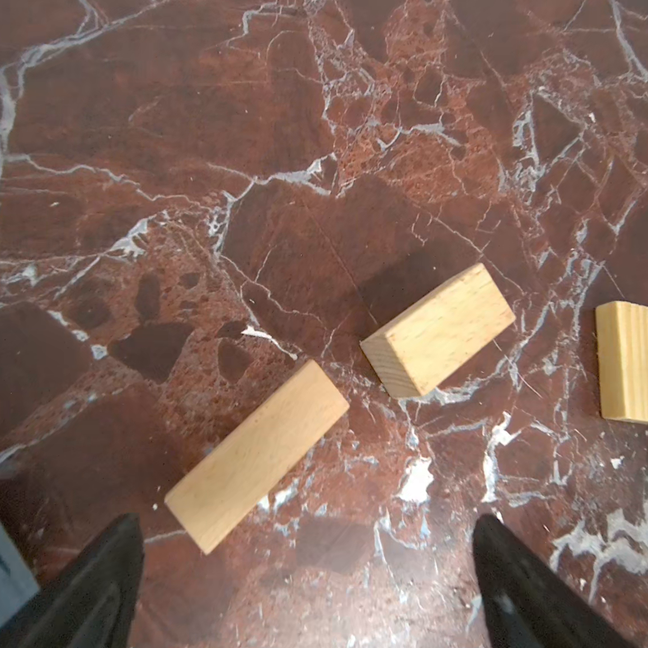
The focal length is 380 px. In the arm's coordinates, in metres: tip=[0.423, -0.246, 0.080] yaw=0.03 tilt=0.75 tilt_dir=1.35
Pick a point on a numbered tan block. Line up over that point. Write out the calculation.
Numbered tan block: at (629, 328)
Spot straight below the gripper: (271, 495)
Error right in the picture ≈ 0.192 m
Error up in the picture ≈ 0.074 m
Picture right, in the arm's axes = (cos(yaw), sin(yaw)) = (cos(0.03), sin(0.03)) = (1.000, 0.030)
Picture up, in the arm's axes = (-sin(yaw), cos(yaw)) = (-0.030, 1.000)
Move = error right × picture right + error up × picture up = 0.192 × (1.000, 0.030) + 0.074 × (-0.030, 1.000) = (0.190, 0.080) m
New position = tip + move = (0.423, -0.246) + (0.190, 0.080) = (0.613, -0.166) m
Distance to move = √(0.190² + 0.080²) = 0.206 m
Lined up already (within 0.02 m)? 0.206 ≥ 0.02, so no
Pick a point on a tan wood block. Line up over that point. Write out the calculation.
Tan wood block: at (238, 474)
Spot straight below the gripper: (271, 495)
Error right in the picture ≈ -0.015 m
Error up in the picture ≈ 0.009 m
Picture right, in the arm's axes = (cos(yaw), sin(yaw)) = (cos(0.03), sin(0.03)) = (1.000, 0.030)
Picture up, in the arm's axes = (-sin(yaw), cos(yaw)) = (-0.030, 1.000)
Move = error right × picture right + error up × picture up = -0.015 × (1.000, 0.030) + 0.009 × (-0.030, 1.000) = (-0.015, 0.009) m
New position = tip + move = (0.423, -0.246) + (-0.015, 0.009) = (0.408, -0.237) m
Distance to move = √((-0.015)² + 0.009²) = 0.017 m
Lined up already (within 0.02 m)? 0.017 < 0.02, so yes
